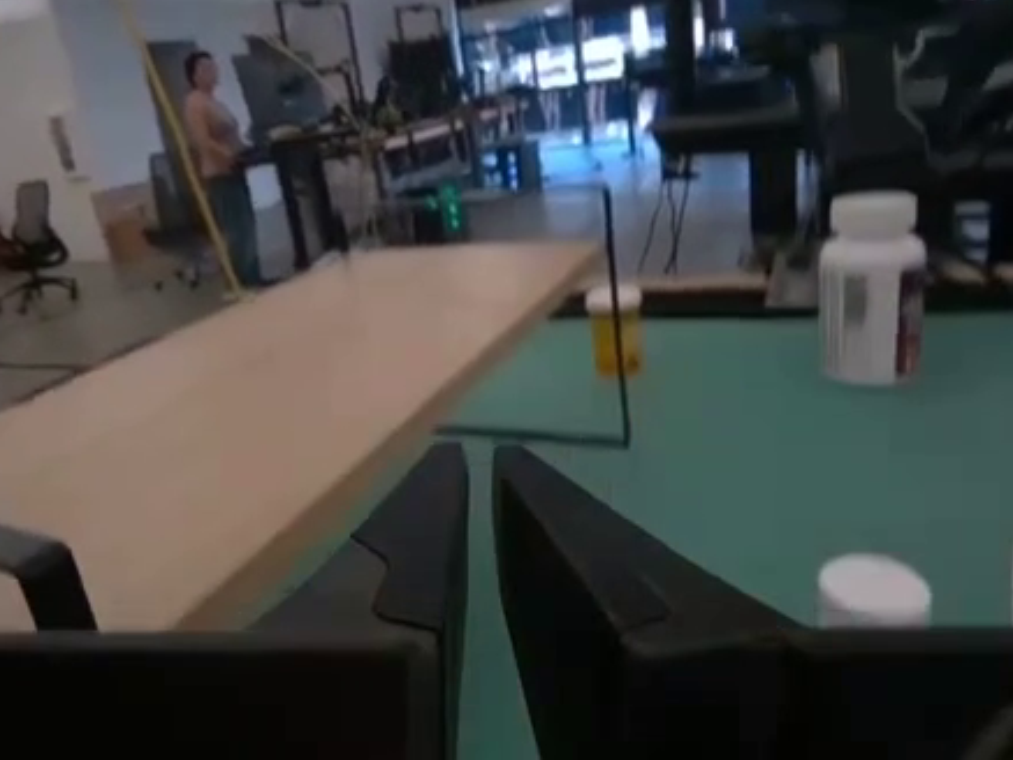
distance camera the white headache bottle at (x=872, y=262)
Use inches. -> Approx. 20.3 in
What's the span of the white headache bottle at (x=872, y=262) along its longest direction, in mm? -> Approx. 135 mm
